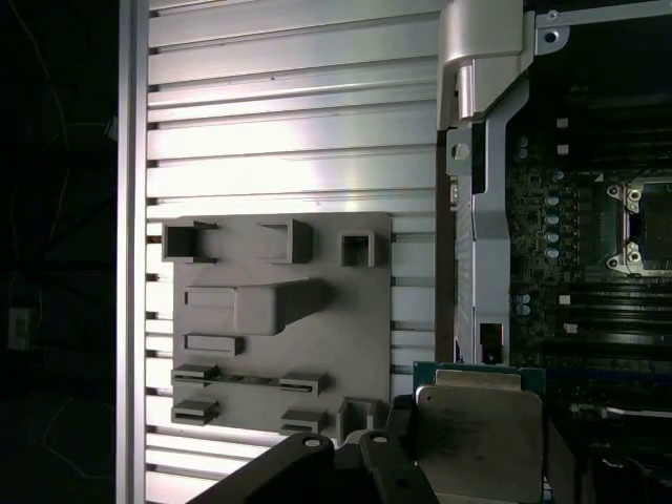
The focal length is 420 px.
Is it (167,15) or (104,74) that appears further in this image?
(104,74)

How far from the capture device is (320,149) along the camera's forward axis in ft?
1.27

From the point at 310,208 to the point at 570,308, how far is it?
0.23 metres

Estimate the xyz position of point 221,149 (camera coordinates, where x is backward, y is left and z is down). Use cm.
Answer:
(-41.3, 11.3, -11.0)

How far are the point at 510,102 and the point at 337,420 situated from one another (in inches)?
10.42

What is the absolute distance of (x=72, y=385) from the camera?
136.0cm

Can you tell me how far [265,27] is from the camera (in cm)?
40.1

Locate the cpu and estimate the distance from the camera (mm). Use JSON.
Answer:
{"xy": [479, 436], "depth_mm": 152}

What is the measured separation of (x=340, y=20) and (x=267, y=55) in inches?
3.03

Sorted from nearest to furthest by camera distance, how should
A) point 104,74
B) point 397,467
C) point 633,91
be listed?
point 397,467, point 633,91, point 104,74

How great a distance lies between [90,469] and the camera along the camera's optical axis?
1.34 m

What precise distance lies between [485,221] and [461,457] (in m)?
0.11

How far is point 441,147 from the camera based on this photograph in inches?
13.46

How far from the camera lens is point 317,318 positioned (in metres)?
0.38

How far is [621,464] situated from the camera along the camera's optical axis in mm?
109

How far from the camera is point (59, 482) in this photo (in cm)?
136.4

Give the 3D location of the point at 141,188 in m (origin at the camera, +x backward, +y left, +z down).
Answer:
(-0.431, 0.201, -0.074)

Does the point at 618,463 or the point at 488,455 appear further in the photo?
the point at 488,455
